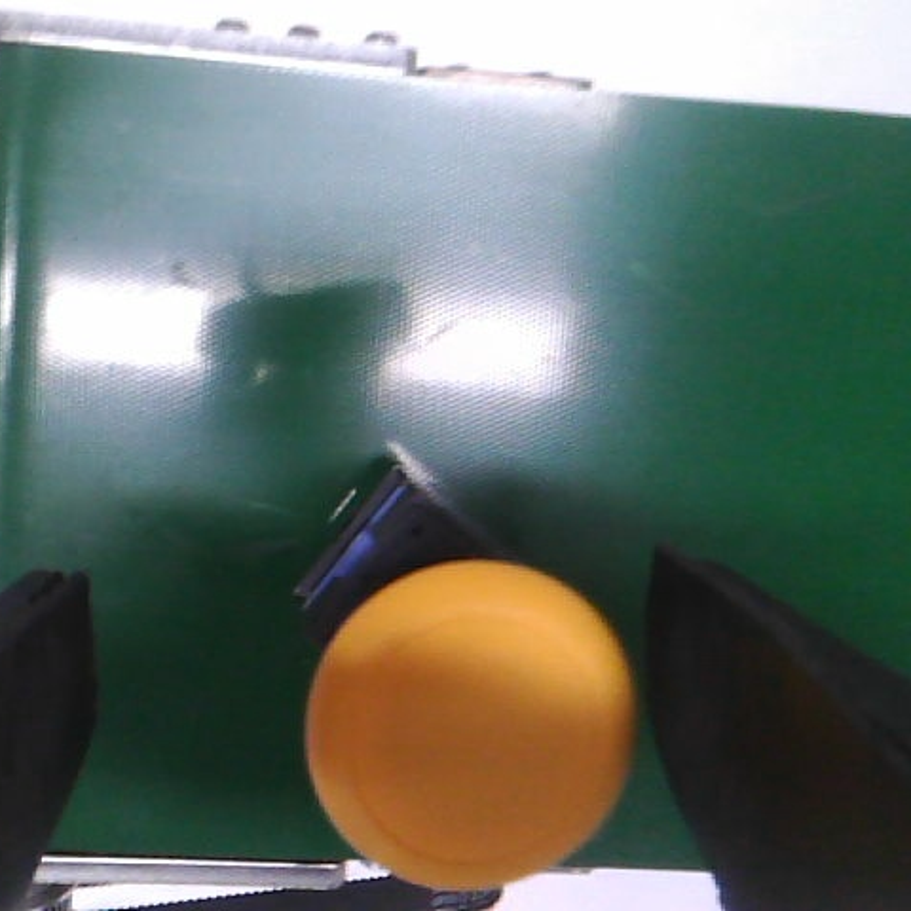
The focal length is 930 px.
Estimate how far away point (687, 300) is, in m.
0.177
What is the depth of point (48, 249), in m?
0.172
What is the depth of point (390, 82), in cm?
17.0
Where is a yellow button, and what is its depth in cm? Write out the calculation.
Position in the image: (473, 701)
Opposite edges: (307, 713), (633, 735)
Apparent size = √((633 - 307)² + (735 - 713)²) = 327 px
True size ≈ 4.0 cm
Depth = focal length × true size / apparent size = 930 × 4.0 / 327 = 11.4 cm
